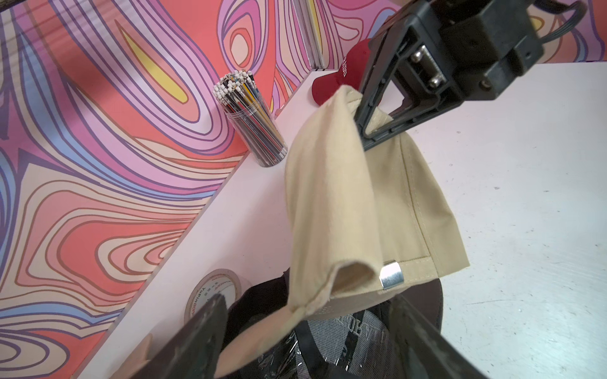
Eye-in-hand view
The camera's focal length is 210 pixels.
- Could you estimate how far the tape roll is from the fingertips of the gripper?
- Approximately 315 mm.
